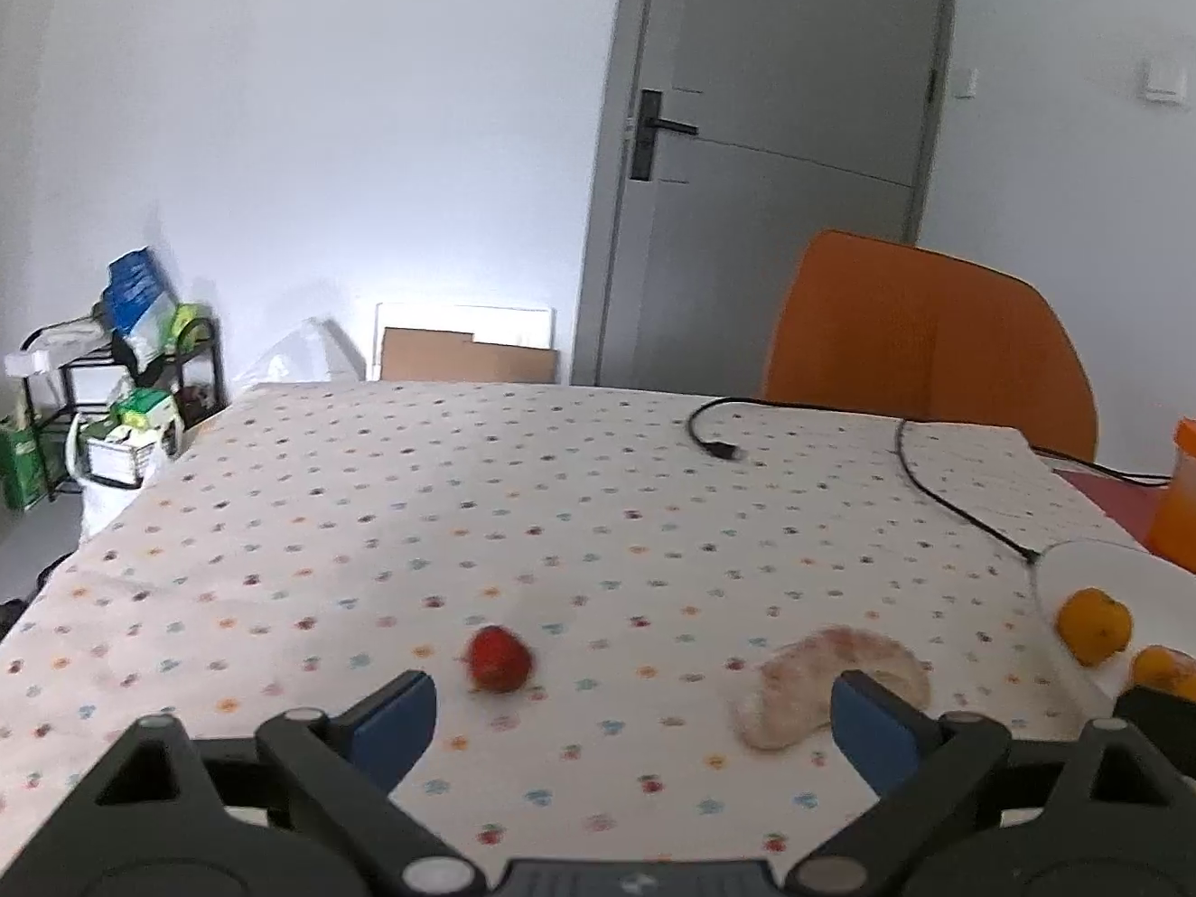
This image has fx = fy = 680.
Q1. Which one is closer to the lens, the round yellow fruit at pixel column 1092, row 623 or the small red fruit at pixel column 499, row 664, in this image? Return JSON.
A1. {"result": "small red fruit"}

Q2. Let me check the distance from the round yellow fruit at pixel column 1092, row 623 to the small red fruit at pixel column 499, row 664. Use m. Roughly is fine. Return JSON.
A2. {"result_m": 0.27}

